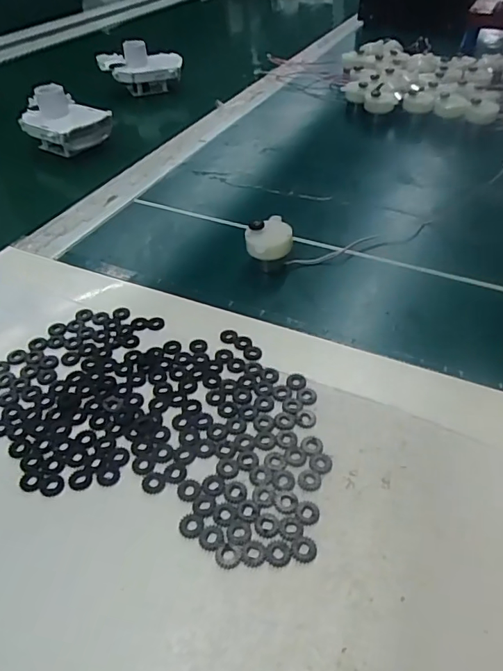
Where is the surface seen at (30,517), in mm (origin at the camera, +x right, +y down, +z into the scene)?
(-97, 80, 214)

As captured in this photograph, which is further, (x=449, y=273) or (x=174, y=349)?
(x=449, y=273)

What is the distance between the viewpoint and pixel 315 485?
223mm

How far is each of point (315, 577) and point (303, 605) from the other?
0.01 metres

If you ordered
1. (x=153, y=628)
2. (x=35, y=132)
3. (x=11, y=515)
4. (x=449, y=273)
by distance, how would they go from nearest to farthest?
(x=153, y=628) < (x=11, y=515) < (x=449, y=273) < (x=35, y=132)

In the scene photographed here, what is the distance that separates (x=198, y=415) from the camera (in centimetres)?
25.2

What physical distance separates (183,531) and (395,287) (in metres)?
0.21

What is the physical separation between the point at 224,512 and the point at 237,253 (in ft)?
0.65

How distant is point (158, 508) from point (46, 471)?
0.191 feet

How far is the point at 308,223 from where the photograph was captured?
1.273 ft

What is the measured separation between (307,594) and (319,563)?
1.3 centimetres

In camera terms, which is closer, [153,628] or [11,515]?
[153,628]

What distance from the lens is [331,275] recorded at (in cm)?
34.2

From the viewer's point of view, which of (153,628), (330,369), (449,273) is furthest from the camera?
(449,273)

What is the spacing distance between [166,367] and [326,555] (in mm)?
131

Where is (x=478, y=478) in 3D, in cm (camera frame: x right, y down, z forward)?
(10.5, 6.6, 22.6)

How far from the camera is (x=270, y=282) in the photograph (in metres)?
0.34

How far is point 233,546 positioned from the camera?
0.20 metres

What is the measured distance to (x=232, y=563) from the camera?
199 millimetres

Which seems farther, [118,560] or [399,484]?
[399,484]

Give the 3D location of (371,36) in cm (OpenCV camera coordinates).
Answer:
(20.4, -51.0, 83.2)

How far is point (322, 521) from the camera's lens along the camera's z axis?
21.2 cm

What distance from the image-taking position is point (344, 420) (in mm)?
249
